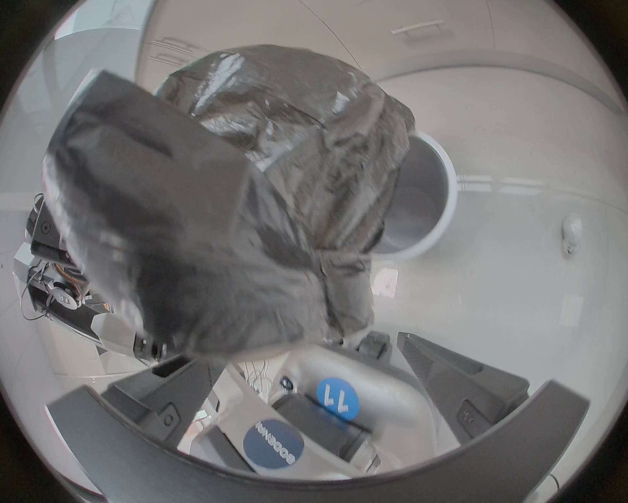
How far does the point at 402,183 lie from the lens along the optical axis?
1.353ft
